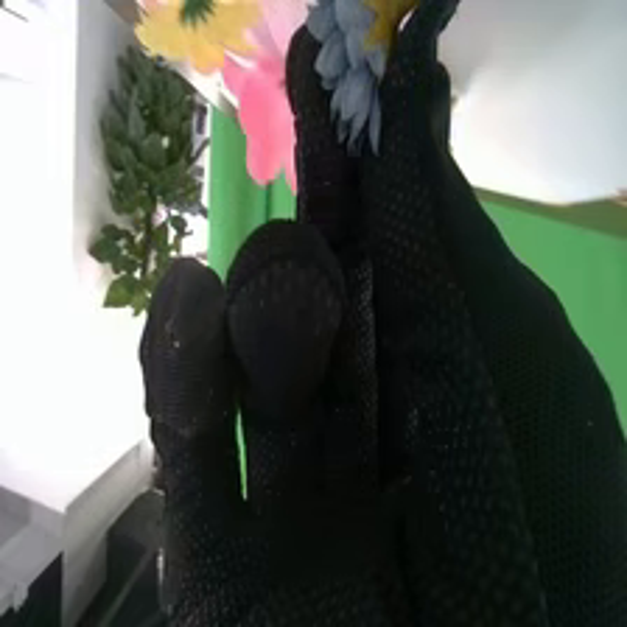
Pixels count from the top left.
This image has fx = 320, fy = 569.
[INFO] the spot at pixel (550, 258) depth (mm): 1017
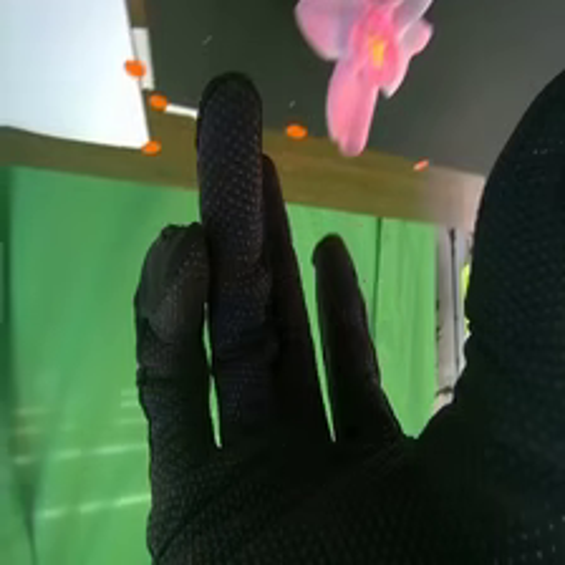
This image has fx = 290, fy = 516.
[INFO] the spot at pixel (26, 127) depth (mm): 239
